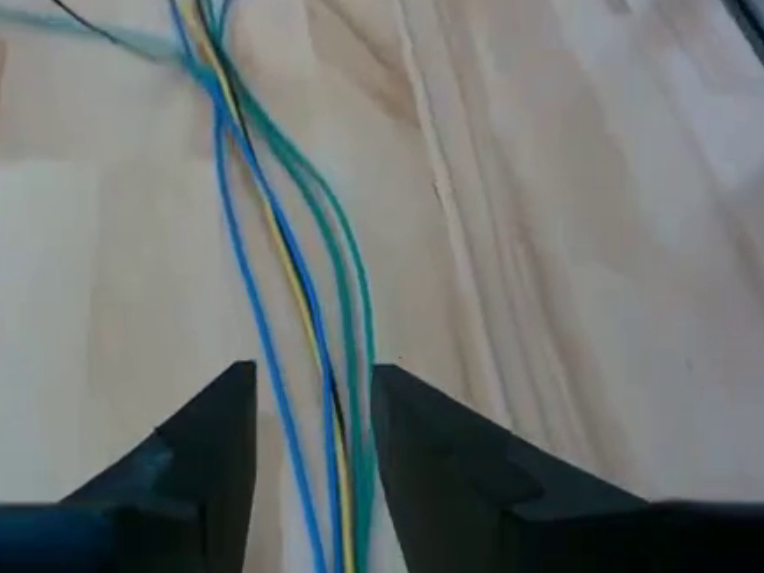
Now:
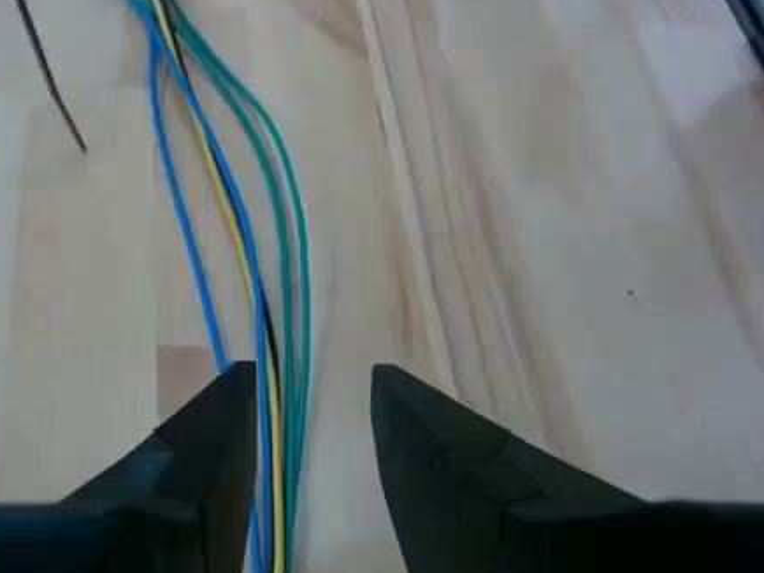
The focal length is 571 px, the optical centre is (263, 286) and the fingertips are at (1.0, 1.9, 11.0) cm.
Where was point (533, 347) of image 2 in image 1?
[592, 407]
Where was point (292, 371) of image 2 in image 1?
[358, 428]
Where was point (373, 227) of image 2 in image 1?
[432, 294]
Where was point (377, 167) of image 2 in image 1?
[434, 236]
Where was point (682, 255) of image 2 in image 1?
[738, 323]
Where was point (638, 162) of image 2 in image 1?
[688, 229]
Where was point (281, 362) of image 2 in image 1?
[347, 418]
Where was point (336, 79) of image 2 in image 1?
[391, 150]
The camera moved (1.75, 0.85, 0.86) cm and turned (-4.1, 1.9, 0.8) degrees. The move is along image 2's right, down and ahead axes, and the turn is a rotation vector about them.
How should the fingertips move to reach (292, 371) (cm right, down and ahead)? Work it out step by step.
Same point in image 1: (358, 428)
Lens distortion: small
Without the rotation = (358, 428) rotated by (4.1, -1.9, -0.8) degrees = (339, 384)
Shift in x = 339 − 292 = 47 px
Pixels from centre = 339 − 263 = 76 px
Depth = (focal length × move right − pixels from centre × move ahead) / shift = (571 × 1.75 − 76 × 0.86) / 47 = (999.25 − 65.36) / 47 = 933.89 / 47 = 19.9 cm
Right of the camera = (x − centre x) × depth / focal length = (292 − 263) × 19.9 / 571 = 1.0 cm
Down from the camera = (y − centre y) × depth / focal length = (371 − 286) × 19.9 / 571 = 3.0 cm
From the fingertips = (right, down, depth) − fingertips = (1.0, 3.0, 19.9) − (1.0, 1.9, 11.0) = (0.0, 1.1, 8.9) cm
Between the fingers? no
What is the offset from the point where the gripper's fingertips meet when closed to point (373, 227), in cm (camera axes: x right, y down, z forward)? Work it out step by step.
Same point in image 1: (432, 294)
Lens distortion: small
Without the rotation = (432, 294) rotated by (4.1, -1.9, -0.8) degrees = (412, 251)
Shift in x = 412 − 373 = 39 px
Pixels from centre = 412 − 263 = 149 px
Depth = (focal length × move right − pixels from centre × move ahead) / shift = (571 × 1.75 − 149 × 0.86) / 39 = (999.25 − 128.14) / 39 = 871.11 / 39 = 22.3 cm
Right of the camera = (x − centre x) × depth / focal length = (373 − 263) × 22.3 / 571 = 4.3 cm
Down from the camera = (y − centre y) × depth / focal length = (227 − 286) × 22.3 / 571 = -2.3 cm
From the fingertips = (right, down, depth) − fingertips = (4.3, -2.3, 22.3) − (1.0, 1.9, 11.0) = (3.3, -4.2, 11.3) cm
Between the fingers? no
